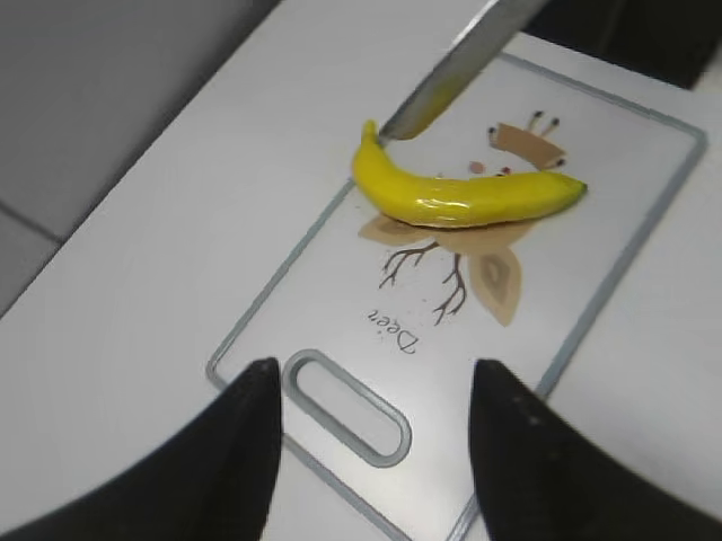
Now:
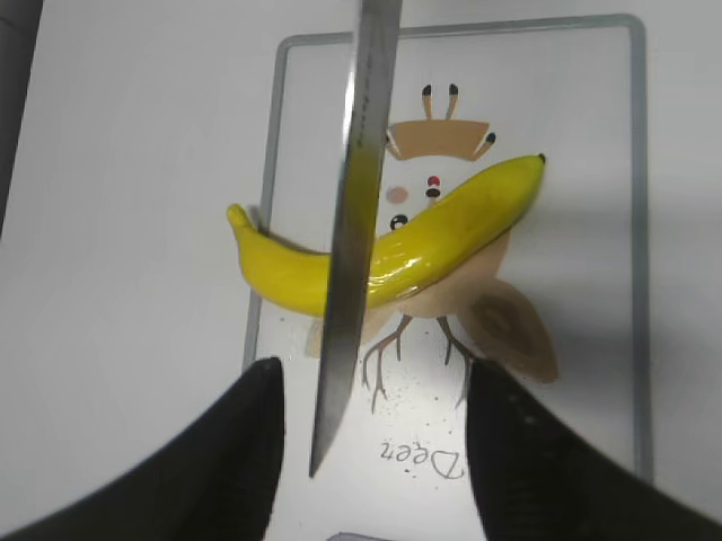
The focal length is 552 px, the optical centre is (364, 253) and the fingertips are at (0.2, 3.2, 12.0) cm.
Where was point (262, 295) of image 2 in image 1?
[355, 182]
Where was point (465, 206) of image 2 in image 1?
[516, 185]
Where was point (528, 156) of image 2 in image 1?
[576, 180]
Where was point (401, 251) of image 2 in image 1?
[455, 191]
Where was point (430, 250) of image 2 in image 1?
[475, 202]
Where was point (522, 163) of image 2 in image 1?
[569, 182]
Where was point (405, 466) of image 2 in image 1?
[380, 329]
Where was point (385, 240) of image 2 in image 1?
[448, 181]
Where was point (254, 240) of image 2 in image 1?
[371, 146]
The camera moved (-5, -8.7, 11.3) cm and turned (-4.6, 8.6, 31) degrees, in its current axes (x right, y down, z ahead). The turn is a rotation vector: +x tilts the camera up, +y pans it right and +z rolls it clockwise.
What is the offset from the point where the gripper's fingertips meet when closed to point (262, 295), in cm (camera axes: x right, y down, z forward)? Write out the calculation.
Match in image 1: (355, 182)
Lens distortion: small
Without the rotation = (355, 182) rotated by (4.6, -8.6, -31) degrees = (226, 174)
Disparity in y = 174 - 295 = -121 px
Pixels from centre = 174 - 253 = -79 px
Depth = (focal length * move down - pixels from centre * move ahead) / disparity = (552 * (-8.7) - (-79) * 11.3) / (-121) = (-4802.4 - (-892.7)) / (-121) = -3909.7 / (-121) = 32.3 cm
Right of the camera = (x - centre x) * depth / focal length = (262 - 364) * 32.3 / 552 = -6.0 cm
Down from the camera = (y - centre y) * depth / focal length = (295 - 253) * 32.3 / 552 = 2.5 cm
Offset = (right, down, depth) - fingertips = (-6.0, 2.5, 32.3) - (0.2, 3.2, 12.0) = (-6.2, -0.7, 20.3) cm
Would closing now pinch that exact spot? no
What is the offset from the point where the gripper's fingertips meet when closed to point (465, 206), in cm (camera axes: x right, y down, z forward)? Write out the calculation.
Match in image 1: (516, 185)
Lens distortion: small
Without the rotation = (516, 185) rotated by (4.6, -8.6, -31) degrees = (368, 97)
Disparity in y = 97 - 206 = -109 px
Pixels from centre = 97 - 253 = -156 px
Depth = (focal length * move down - pixels from centre * move ahead) / disparity = (552 * (-8.7) - (-156) * 11.3) / (-109) = (-4802.4 - (-1762.8)) / (-109) = -3039.6 / (-109) = 27.9 cm
Right of the camera = (x - centre x) * depth / focal length = (465 - 364) * 27.9 / 552 = 5.1 cm
Down from the camera = (y - centre y) * depth / focal length = (206 - 253) * 27.9 / 552 = -2.4 cm
Offset = (right, down, depth) - fingertips = (5.1, -2.4, 27.9) - (0.2, 3.2, 12.0) = (4.9, -5.6, 15.9) cm
Would closing now pinch that exact spot? no
